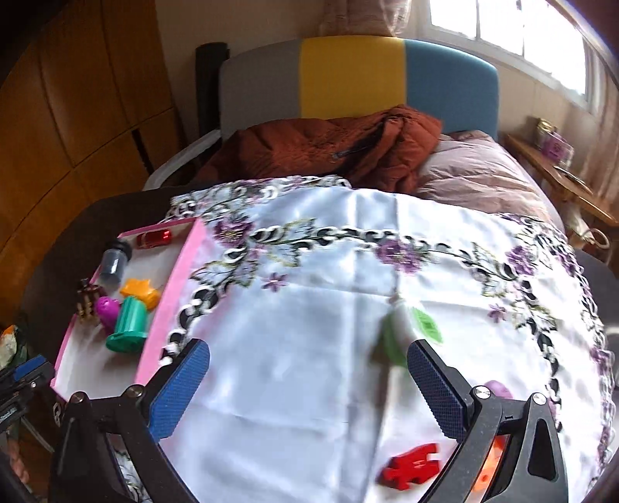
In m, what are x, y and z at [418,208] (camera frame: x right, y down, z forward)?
(0.171, -0.096, 0.332)

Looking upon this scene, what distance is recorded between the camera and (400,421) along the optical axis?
0.515 ft

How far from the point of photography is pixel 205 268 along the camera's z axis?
283 millimetres

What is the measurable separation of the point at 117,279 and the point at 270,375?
0.892ft

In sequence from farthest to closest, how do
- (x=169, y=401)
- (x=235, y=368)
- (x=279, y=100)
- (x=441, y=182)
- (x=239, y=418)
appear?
(x=279, y=100) > (x=441, y=182) > (x=235, y=368) > (x=239, y=418) > (x=169, y=401)

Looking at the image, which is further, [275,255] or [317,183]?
[317,183]

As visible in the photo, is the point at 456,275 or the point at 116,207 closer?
the point at 456,275

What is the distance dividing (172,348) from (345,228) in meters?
0.257

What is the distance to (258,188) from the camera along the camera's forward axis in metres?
0.379

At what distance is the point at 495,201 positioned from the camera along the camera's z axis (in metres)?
0.364

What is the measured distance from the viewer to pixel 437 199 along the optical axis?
43.4 centimetres

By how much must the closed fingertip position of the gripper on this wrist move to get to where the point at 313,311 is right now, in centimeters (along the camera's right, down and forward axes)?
(0.4, 0.4, 10.4)

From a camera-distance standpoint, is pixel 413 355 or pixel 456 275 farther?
pixel 456 275

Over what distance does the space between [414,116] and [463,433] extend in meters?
0.692

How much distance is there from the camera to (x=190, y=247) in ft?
0.929

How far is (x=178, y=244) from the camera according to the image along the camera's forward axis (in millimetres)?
319

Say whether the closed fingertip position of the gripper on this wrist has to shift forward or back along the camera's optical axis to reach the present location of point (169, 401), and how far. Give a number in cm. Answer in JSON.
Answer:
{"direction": "back", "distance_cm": 6.2}

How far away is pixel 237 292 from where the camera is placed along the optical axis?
0.251m

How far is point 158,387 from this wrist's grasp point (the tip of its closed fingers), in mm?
84

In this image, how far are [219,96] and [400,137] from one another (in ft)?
2.532

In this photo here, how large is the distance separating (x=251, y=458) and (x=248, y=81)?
3.486ft

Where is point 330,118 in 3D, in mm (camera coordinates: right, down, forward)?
(80, -539, 717)

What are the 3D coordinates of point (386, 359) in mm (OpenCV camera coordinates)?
(71, 80, 196)

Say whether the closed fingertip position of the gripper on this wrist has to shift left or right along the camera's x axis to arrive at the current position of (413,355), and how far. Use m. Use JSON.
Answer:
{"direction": "right", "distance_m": 0.049}

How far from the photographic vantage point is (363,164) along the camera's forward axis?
20.65 inches

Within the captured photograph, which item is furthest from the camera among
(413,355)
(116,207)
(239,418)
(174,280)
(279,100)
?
(279,100)
